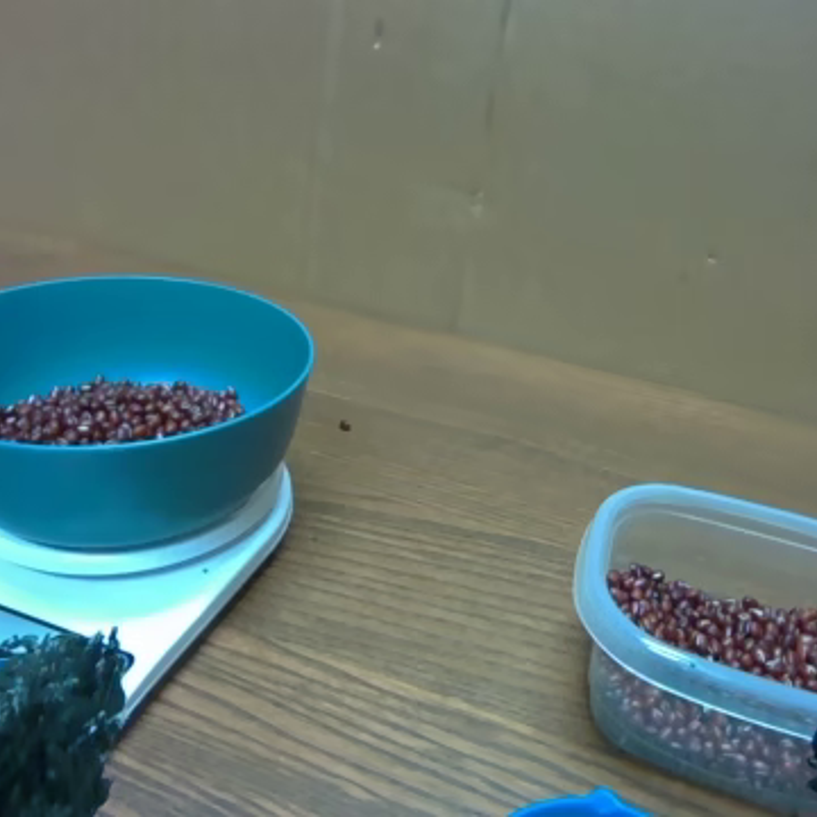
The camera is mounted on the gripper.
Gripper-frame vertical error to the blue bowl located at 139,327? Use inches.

down 2.1 inches

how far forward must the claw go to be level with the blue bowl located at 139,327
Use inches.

11.8 inches

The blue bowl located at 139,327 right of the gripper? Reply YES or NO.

NO

